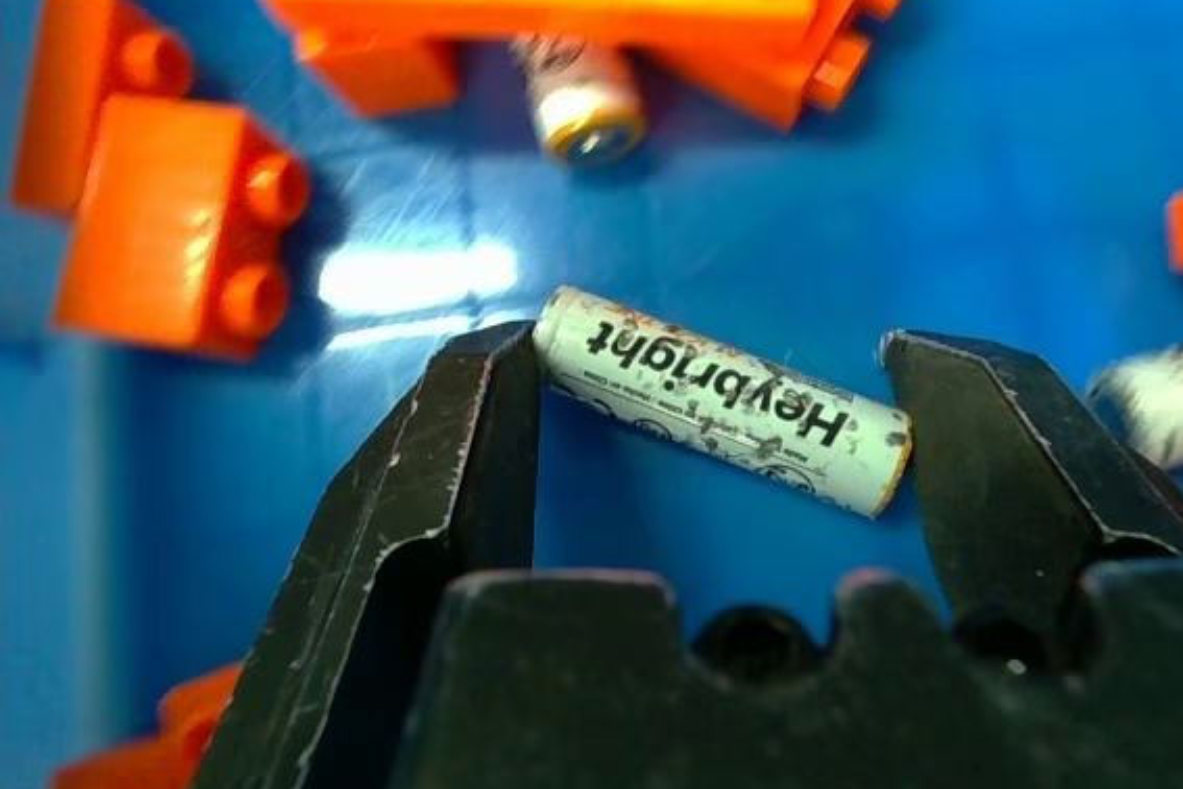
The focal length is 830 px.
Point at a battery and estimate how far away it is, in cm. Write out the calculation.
Pixel: (722, 401)
Edges: (533, 332), (904, 471)
Span in pixels = √((904 - 533)² + (471 - 332)²) = 396 px
Physical span ≈ 4.8 cm
Depth = focal length × physical span / span in pixels = 830 × 4.8 / 396 = 10.1 cm
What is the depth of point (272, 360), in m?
0.11
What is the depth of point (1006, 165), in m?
0.12
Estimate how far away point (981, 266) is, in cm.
11.5
